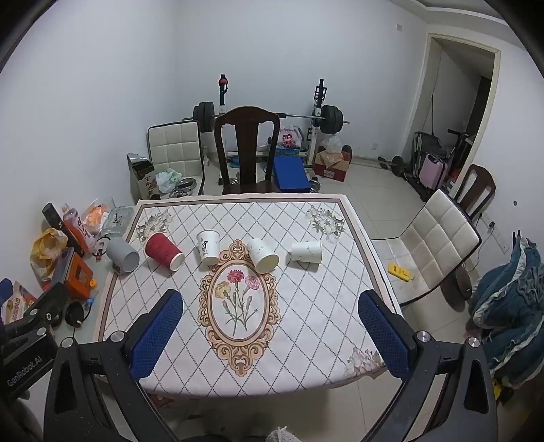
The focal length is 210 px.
(1) Of the red ribbed paper cup located at (161, 249) and the white printed cup located at (265, 260), how many sit further right in the photo than the white printed cup located at (265, 260): none or one? Return JSON.
Solution: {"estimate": "none"}
(2) A person facing the same way as the camera: which side of the white printed cup located at (265, 260) is the red ribbed paper cup located at (161, 249) on for them, left or right? Return JSON.
Solution: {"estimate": "left"}
